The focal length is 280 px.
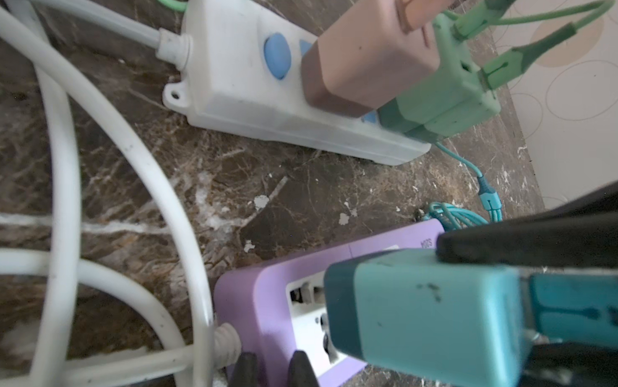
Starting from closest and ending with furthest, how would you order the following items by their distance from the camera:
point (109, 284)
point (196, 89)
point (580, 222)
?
point (580, 222)
point (109, 284)
point (196, 89)

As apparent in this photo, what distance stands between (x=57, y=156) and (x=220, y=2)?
83mm

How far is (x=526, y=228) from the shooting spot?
67mm

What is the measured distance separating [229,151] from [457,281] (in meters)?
0.107

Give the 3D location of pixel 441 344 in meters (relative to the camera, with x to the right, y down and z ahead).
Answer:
(0.029, 0.032, 0.067)

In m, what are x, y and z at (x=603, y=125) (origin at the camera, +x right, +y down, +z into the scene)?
(0.547, -0.117, 0.622)

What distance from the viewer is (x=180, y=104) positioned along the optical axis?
11.7 cm

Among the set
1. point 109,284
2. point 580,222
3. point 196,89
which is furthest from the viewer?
point 196,89

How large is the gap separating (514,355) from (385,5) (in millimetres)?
107

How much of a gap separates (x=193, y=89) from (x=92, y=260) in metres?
0.072

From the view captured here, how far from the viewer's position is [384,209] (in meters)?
0.220

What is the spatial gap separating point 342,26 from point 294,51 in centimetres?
3.0

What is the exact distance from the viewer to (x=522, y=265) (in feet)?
0.221

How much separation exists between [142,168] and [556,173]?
803 mm

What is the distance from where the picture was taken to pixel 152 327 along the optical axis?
0.307ft

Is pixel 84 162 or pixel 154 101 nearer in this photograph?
pixel 84 162

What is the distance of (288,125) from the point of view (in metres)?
0.142

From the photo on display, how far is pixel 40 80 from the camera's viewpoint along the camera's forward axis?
82 mm

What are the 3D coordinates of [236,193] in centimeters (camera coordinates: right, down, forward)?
(-3.6, 0.0, 13.3)

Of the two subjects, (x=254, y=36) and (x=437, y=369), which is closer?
(x=437, y=369)

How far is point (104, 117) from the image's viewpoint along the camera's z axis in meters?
0.080

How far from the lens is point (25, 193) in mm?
78

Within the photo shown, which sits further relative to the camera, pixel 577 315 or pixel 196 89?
pixel 196 89
